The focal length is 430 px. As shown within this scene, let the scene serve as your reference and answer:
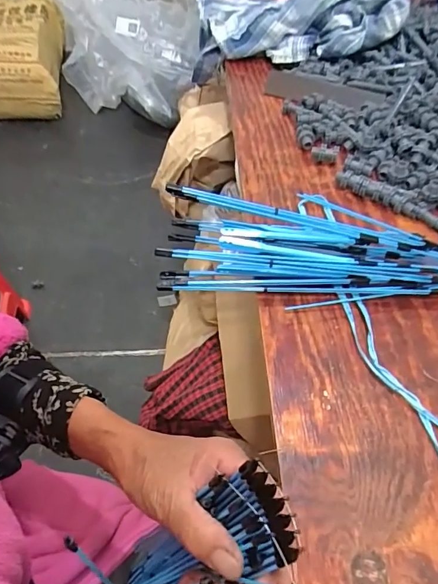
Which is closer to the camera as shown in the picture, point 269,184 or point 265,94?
point 269,184

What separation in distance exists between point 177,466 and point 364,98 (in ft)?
2.26

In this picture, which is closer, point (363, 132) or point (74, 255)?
point (363, 132)

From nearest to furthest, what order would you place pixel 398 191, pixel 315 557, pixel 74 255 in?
pixel 315 557
pixel 398 191
pixel 74 255

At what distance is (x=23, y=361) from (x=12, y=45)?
2.63 m

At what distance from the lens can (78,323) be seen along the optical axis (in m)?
1.50

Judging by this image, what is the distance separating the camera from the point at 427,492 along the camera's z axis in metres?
0.35

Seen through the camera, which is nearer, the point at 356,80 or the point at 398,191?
the point at 398,191

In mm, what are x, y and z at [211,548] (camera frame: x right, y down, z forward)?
(-5, 145, 227)

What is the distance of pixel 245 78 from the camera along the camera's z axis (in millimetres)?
855

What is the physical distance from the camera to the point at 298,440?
38.2 cm

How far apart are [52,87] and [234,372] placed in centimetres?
225.2

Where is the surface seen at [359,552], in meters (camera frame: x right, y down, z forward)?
(0.109, 0.206, 0.322)

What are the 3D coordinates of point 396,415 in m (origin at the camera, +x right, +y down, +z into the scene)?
(0.165, 0.120, 0.401)

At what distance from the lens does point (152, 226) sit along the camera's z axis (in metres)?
1.78

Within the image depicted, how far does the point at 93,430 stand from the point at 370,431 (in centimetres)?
24.7

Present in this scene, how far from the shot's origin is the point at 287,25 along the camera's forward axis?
875mm

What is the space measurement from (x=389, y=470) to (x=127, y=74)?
2.39m

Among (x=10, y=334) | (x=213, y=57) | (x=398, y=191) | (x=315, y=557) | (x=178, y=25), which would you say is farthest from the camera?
(x=178, y=25)

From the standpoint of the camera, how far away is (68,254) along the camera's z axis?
178.0cm

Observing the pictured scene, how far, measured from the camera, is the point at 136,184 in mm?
2017

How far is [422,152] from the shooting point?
25.08 inches

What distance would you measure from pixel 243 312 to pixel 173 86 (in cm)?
193.3
